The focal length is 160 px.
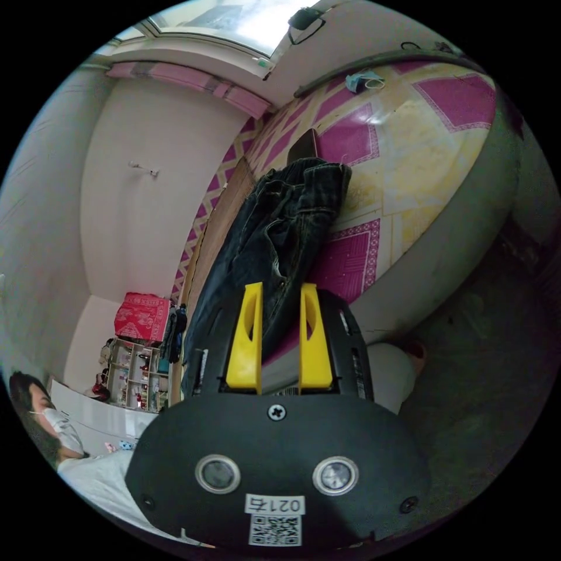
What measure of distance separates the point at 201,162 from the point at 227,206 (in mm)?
1534

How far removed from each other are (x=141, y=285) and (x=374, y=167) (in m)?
4.349

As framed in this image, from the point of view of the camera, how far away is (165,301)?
3.264 m

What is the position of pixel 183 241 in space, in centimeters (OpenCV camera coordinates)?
(-174.6, -77.4, 253.4)

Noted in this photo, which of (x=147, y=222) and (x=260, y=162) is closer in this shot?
(x=260, y=162)

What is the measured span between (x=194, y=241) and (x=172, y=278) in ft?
3.682

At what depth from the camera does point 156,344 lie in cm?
285.9

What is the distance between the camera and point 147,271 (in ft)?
9.044

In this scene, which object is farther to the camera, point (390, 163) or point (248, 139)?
point (248, 139)

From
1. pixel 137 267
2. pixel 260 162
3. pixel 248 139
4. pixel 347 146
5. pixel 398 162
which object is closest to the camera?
pixel 398 162

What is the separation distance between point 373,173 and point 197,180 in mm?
2577

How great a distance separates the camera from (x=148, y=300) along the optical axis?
10.121 ft

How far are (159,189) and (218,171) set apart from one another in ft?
3.161

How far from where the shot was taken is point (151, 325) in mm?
2849

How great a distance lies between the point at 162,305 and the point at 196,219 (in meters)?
2.228

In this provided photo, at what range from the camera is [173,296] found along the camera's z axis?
341.4 centimetres

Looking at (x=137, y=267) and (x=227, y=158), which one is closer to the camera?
(x=227, y=158)

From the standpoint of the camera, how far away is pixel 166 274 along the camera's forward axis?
293.7 cm

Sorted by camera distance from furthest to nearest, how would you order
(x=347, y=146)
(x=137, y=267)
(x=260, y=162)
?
1. (x=137, y=267)
2. (x=260, y=162)
3. (x=347, y=146)

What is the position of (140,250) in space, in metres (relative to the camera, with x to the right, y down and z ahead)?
(-2.693, -0.648, 2.400)

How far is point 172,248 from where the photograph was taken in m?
2.581

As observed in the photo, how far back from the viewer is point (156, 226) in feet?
7.219

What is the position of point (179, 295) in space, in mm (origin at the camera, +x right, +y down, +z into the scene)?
(-2403, 234, 3392)
